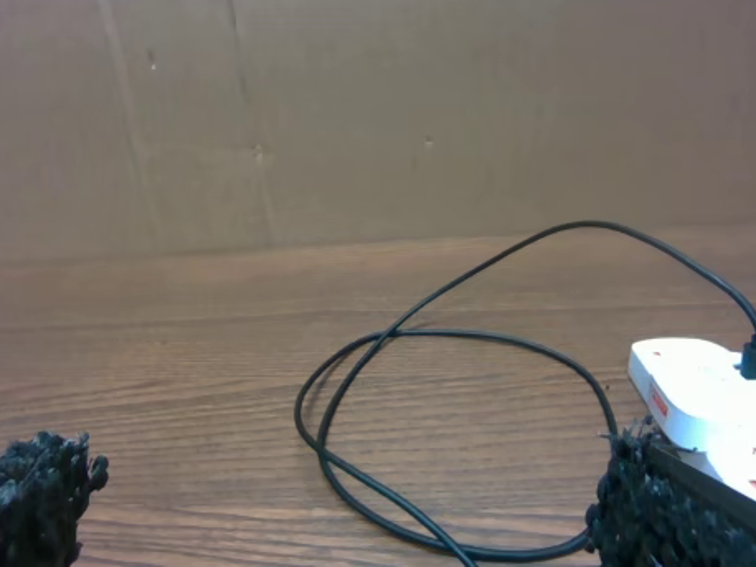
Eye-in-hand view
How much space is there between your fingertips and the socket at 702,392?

0.265 m.

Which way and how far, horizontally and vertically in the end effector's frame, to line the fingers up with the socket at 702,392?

Right: 0.185 m / down: 0.106 m.

